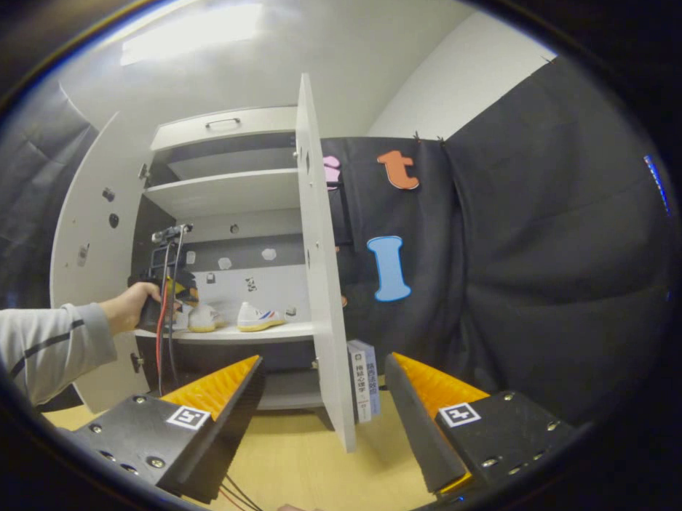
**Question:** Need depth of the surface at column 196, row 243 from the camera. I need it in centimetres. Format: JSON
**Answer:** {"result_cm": 73.0}

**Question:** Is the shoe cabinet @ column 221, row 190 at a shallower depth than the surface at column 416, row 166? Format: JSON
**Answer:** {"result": true}

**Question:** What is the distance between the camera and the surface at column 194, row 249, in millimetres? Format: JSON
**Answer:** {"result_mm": 723}

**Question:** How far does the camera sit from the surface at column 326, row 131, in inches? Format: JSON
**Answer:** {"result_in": 91.7}

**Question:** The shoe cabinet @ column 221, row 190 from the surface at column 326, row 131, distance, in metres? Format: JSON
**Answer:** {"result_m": 2.227}

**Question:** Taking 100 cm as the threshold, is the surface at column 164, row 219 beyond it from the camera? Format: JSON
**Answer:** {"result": false}

